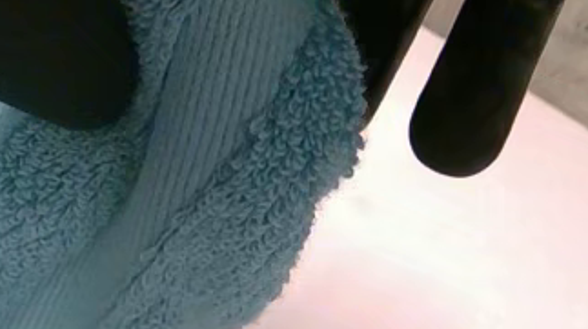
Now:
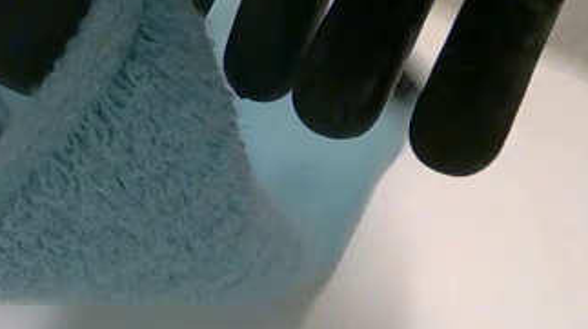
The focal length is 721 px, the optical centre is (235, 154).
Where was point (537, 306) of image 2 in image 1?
out of view
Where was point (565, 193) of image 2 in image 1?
out of view
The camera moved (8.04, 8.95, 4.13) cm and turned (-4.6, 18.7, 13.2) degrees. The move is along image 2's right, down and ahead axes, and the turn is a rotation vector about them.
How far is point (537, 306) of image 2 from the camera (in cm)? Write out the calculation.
Same point in image 1: out of view, so can't triangulate
Depth ≈ 30.1 cm
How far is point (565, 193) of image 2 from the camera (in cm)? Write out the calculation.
Same point in image 1: out of view, so can't triangulate
Depth ≈ 41.1 cm
